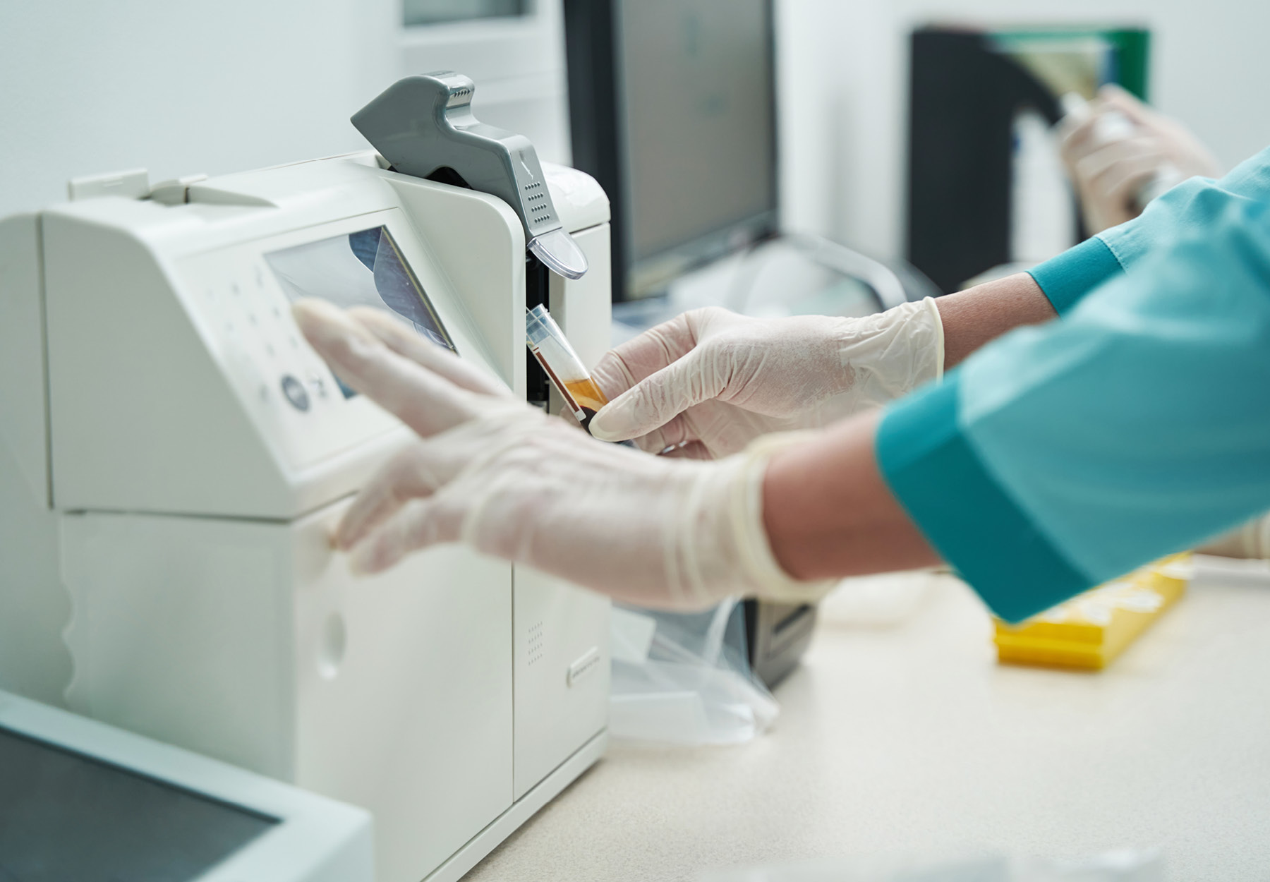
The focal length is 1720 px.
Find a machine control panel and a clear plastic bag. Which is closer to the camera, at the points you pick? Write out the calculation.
Machine control panel: pixel (276, 341), depth ≈ 59.0 cm
Clear plastic bag: pixel (685, 677), depth ≈ 81.0 cm
Comparison: 59.0 < 81.0
Closer: machine control panel
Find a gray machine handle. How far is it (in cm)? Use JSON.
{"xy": [471, 153], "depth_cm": 67.7}
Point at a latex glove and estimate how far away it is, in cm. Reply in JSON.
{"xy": [541, 483], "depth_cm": 57.6}
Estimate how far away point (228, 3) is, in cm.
81.2
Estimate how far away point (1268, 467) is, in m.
0.548
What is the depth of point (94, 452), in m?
0.594
